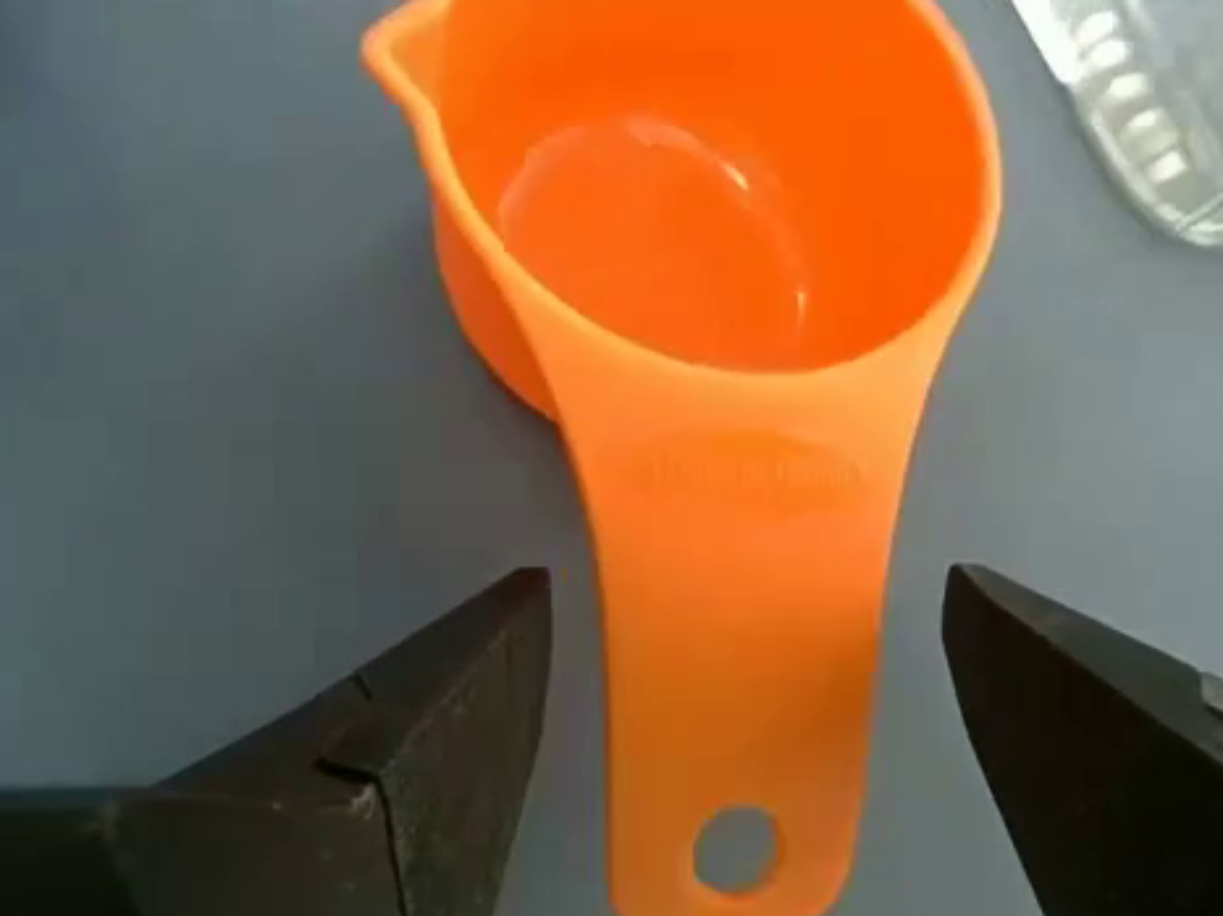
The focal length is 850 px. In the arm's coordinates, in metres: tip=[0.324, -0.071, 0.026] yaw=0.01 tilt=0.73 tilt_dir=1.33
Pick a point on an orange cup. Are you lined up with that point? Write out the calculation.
Orange cup: pixel (712, 169)
Spot straight below the gripper: (776, 620)
Error right in the image ≈ -0.005 m
Error up in the image ≈ 0.077 m
Image right, in the arm's axes = (cos(yaw), sin(yaw)) = (cos(0.01), sin(0.01)) = (1.000, 0.010)
Image up, in the arm's axes = (-sin(yaw), cos(yaw)) = (-0.010, 1.000)
Move = error right * image right + error up * image up = -0.005 * (1.000, 0.010) + 0.077 * (-0.010, 1.000) = (-0.006, 0.077) m
Goal = tip + move = (0.324, -0.071) + (-0.006, 0.077) = (0.318, 0.006) m
Length of the move = sqrt((-0.006)^2 + 0.077^2) = 0.077 m
Lined up (within 0.02 m)? 0.077 >= 0.02, so no
